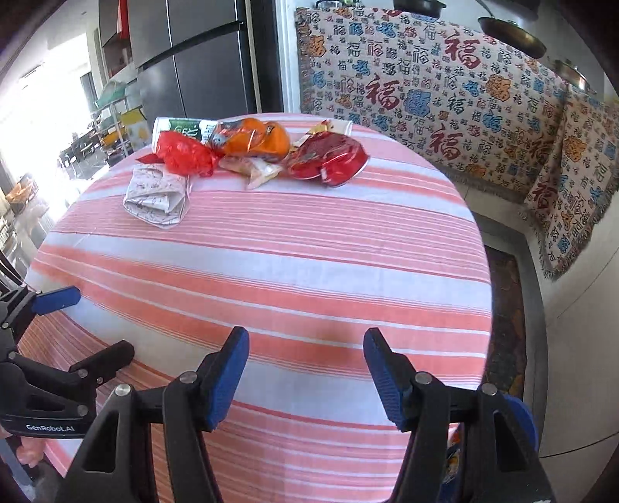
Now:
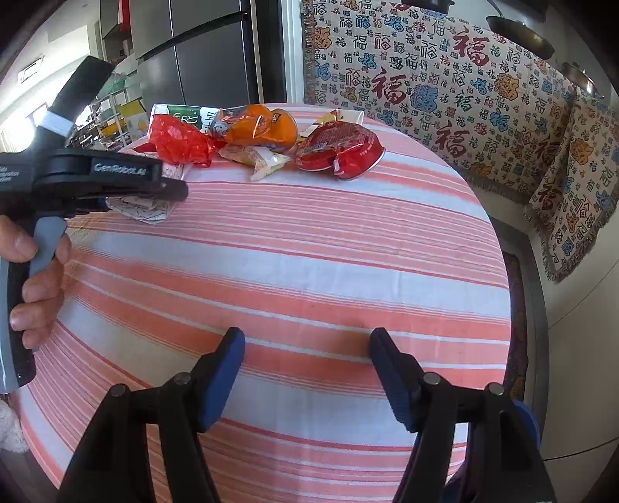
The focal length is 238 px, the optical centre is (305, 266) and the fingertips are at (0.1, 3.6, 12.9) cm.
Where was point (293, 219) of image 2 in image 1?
[285, 224]
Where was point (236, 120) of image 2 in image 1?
[233, 133]
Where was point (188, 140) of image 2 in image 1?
[195, 154]
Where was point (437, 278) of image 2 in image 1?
[417, 273]
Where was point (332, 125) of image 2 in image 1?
[322, 136]
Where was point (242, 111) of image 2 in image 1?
[238, 125]
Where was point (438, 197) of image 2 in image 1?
[422, 199]
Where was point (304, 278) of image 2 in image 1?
[294, 275]
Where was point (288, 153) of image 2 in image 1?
[281, 163]
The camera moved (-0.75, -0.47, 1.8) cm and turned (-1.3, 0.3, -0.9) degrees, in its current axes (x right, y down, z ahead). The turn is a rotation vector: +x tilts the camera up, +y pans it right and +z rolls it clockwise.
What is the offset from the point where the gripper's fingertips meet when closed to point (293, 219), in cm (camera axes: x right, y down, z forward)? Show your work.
In image 1: (285, 224)
Lens distortion: small
With the camera's turn undone = (285, 224) rotated by (1.3, -0.3, 0.9) degrees = (284, 218)
Parallax in x = 284 − 293 = -9 px, too small to triangulate
Depth ≈ 16.8 cm
Right of the camera = (x − centre x) × depth / focal length = (293 − 305) × 16.8 / 238 = -0.8 cm
Down from the camera = (y − centre y) × depth / focal length = (219 − 266) × 16.8 / 238 = -3.3 cm
Offset = (right, down, depth) − fingertips = (-0.8, -3.3, 16.8) − (0.1, 3.6, 12.9) = (-0.9, -6.9, 3.9) cm
Is that point where the fingertips would close? no
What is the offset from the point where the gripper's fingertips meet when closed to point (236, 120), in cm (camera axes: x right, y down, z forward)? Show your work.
In image 1: (233, 133)
Lens distortion: too large to triangulate
Depth ≈ 18.1 cm
Right of the camera ≈ -6.2 cm
Down from the camera ≈ -13.3 cm
Offset = (right, down, depth) − fingertips = (-6.2, -13.3, 18.1) − (0.1, 3.6, 12.9) = (-6.3, -16.9, 5.2) cm
Is that point where the fingertips would close? no
